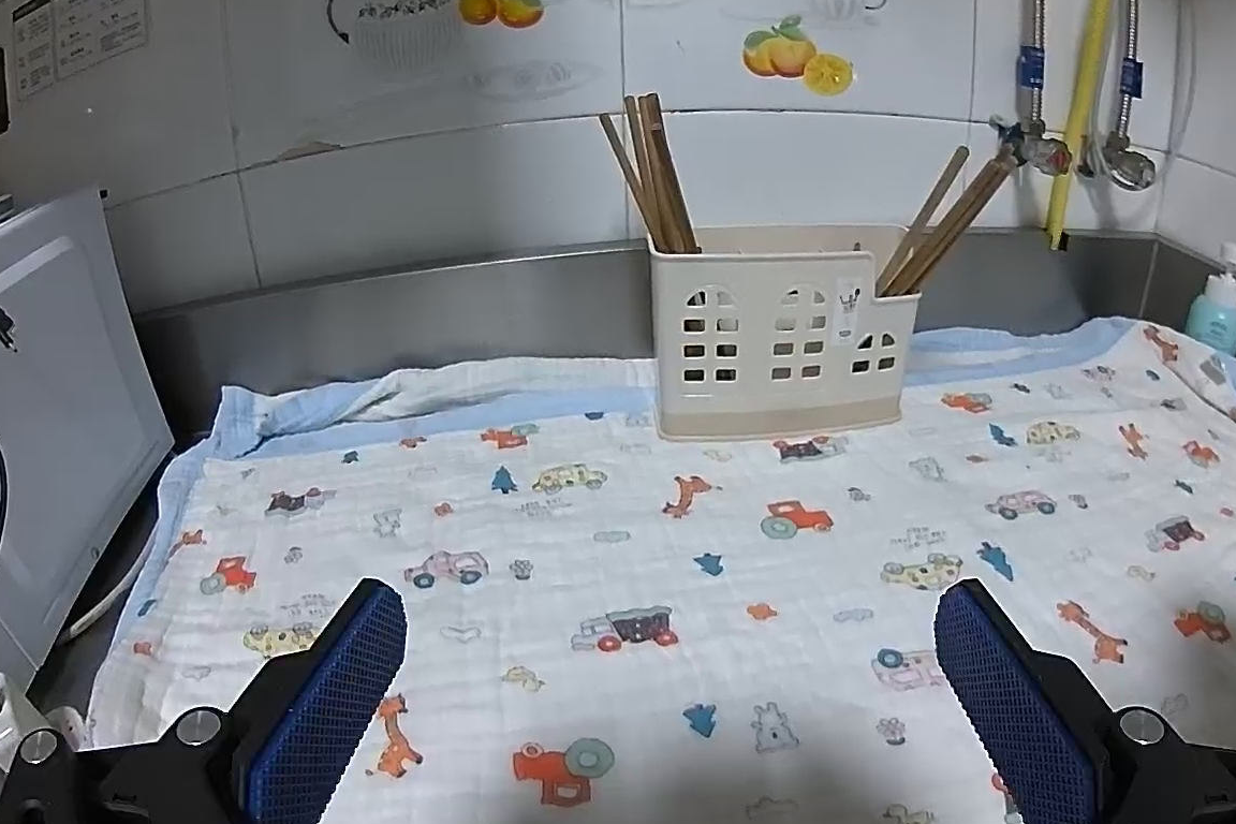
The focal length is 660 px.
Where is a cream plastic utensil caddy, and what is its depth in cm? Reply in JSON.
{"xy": [773, 327], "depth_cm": 44.5}
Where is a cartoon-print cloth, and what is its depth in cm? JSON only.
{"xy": [672, 782], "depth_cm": 25.4}
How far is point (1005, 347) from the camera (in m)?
0.618
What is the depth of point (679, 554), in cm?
38.2
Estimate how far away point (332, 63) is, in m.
0.424
